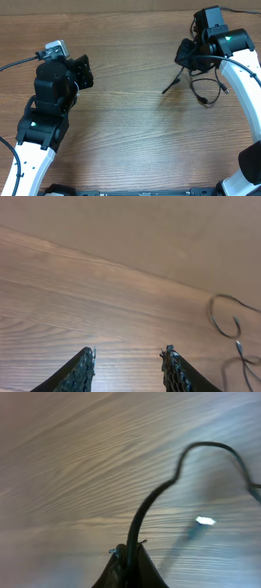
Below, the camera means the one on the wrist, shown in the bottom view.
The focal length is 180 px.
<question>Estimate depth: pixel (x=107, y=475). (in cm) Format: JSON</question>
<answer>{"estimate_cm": 33.7}</answer>
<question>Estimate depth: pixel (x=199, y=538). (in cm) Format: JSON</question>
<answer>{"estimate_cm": 27.7}</answer>
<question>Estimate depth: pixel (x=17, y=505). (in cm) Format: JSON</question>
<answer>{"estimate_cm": 48.1}</answer>
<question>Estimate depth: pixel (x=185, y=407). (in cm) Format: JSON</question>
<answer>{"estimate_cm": 25.8}</answer>
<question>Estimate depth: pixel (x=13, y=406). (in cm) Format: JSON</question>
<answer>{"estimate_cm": 42.7}</answer>
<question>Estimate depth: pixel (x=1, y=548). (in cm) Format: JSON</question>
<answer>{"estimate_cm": 55.2}</answer>
